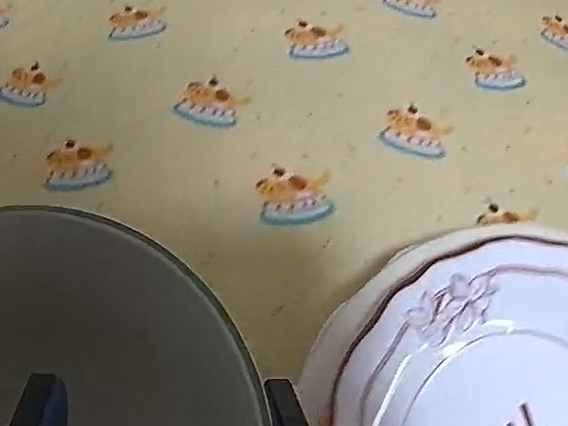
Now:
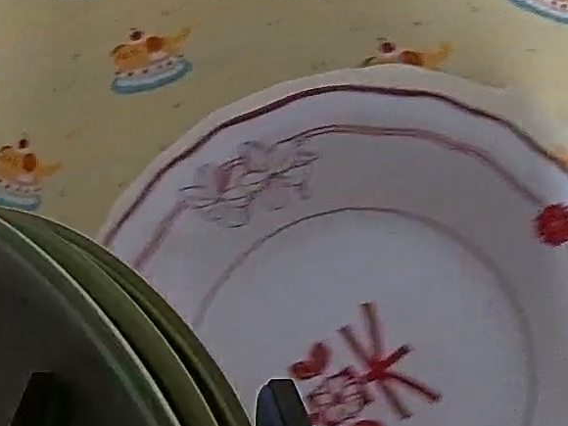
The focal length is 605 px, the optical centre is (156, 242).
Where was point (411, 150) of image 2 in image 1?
[559, 286]
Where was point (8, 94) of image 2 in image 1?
[140, 208]
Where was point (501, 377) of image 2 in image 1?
out of view
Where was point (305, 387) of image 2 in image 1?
out of view
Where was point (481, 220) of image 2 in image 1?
out of view
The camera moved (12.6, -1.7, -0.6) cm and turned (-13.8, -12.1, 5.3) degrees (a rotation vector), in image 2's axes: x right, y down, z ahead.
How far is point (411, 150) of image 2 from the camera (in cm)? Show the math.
Same point in image 1: (559, 286)
Lens distortion: too large to triangulate
Estimated depth ≈ 17.1 cm
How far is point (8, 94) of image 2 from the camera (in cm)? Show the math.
Same point in image 1: (140, 208)
Lens distortion: too large to triangulate
Estimated depth ≈ 29.5 cm
